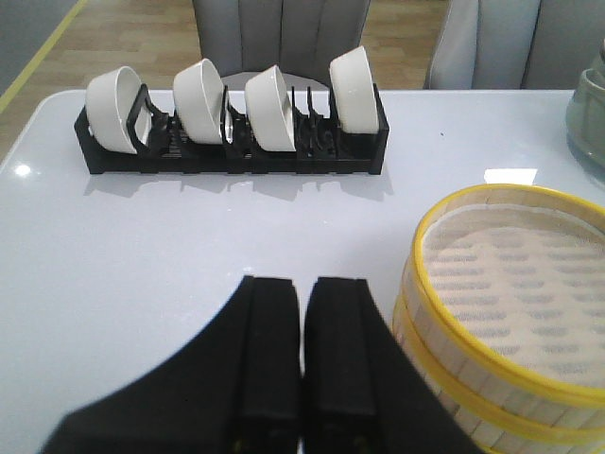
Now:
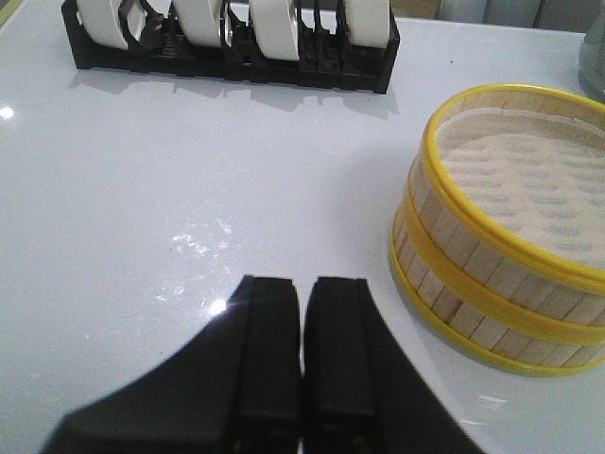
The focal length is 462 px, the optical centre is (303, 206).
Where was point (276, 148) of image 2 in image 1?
[279, 241]
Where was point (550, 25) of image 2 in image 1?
[538, 81]
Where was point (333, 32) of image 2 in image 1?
[327, 116]
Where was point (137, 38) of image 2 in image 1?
[144, 142]
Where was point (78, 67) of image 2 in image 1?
[92, 172]
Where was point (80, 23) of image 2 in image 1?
[91, 134]
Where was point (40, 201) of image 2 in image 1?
[61, 317]
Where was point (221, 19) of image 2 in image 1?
[221, 120]
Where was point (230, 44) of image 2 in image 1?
[230, 140]
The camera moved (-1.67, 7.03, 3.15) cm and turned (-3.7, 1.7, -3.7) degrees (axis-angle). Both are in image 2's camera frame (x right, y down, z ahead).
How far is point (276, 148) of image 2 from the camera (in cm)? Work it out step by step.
Same point in image 1: (279, 241)
Lens distortion: small
With the camera's turn undone = (279, 241) rotated by (3.7, -1.7, 3.7) degrees = (264, 209)
Shift in y = 209 - 148 = 61 px
Pixels from centre = 209 - 206 = 3 px
Depth = (focal length * move down - pixels from centre * move ahead) / shift = (462 * 7.03 - 3 * 3.15) / 61 = (3247.86 - 9.45) / 61 = 3238.41 / 61 = 53.1 cm
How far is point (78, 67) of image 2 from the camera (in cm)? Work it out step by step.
Same point in image 1: (92, 172)
Lens distortion: small
With the camera's turn undone = (92, 172) rotated by (3.7, -1.7, 3.7) degrees = (77, 127)
Shift in y = 127 - 67 = 60 px
Pixels from centre = 127 - 206 = -79 px
Depth = (focal length * move down - pixels from centre * move ahead) / shift = (462 * 7.03 - (-79) * 3.15) / 60 = (3247.86 - (-248.85)) / 60 = 3496.71 / 60 = 58.3 cm
